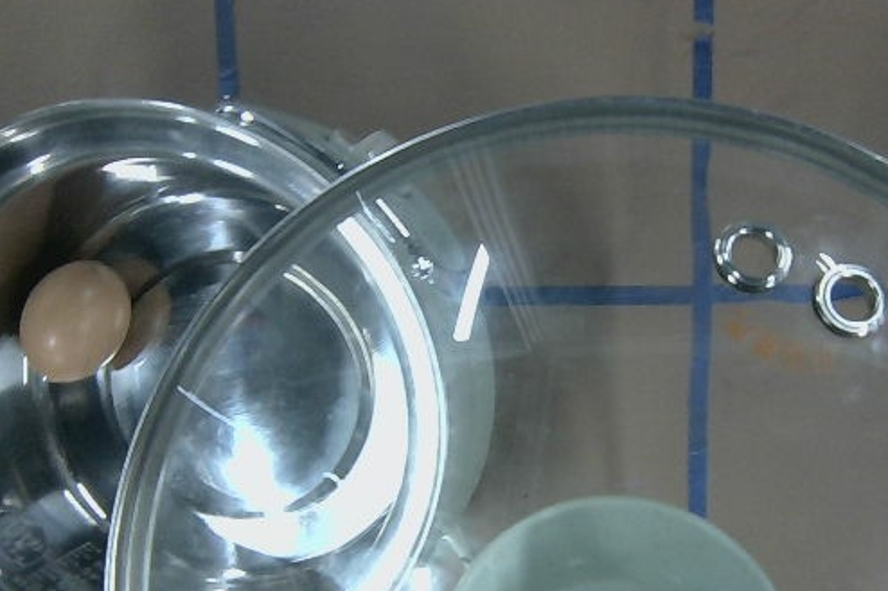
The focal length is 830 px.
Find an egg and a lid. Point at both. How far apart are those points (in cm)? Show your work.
Egg: at (74, 315), depth ≈ 37.2 cm
Lid: at (721, 317), depth ≈ 43.2 cm
Gap across the image ≈ 30.2 cm
Depth gap = 43.2 - 37.2 = 6.0 cm
Straight-line distance = √(gap across the image² + depth gap²) = √(30.2² + 6.0²) = 30.8 cm
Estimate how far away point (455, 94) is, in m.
0.421
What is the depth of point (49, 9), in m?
0.424
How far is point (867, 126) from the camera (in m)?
0.414
